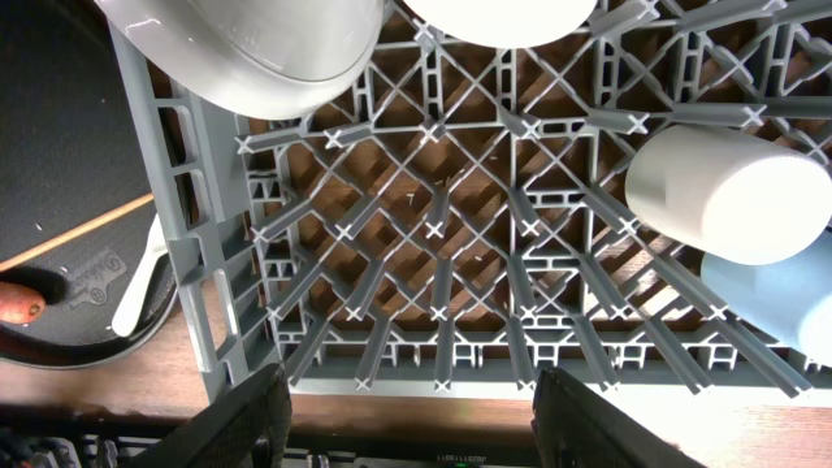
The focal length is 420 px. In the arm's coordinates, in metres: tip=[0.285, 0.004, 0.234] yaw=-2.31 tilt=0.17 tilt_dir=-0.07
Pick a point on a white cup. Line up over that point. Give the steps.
White cup: pixel (729, 193)
Spot straight below the gripper: (441, 223)
Gap right in the image ≈ 0.130 m
Gap up in the image ≈ 0.024 m
Image right, in the arm's axes = (cos(yaw), sin(yaw)) = (cos(-2.31), sin(-2.31)) = (-0.674, -0.739)
Image up, in the arm's axes = (-sin(yaw), cos(yaw)) = (0.739, -0.674)
Move = gap right × image right + gap up × image up = 0.130 × (-0.674, -0.739) + 0.024 × (0.739, -0.674) = (-0.070, -0.112) m
Goal = tip + move = (0.285, 0.004) + (-0.070, -0.112) = (0.215, -0.108) m
Distance to move = √((-0.070)² + (-0.112)²) = 0.132 m
Lined up already (within 0.02 m)? 0.132 ≥ 0.02, so no
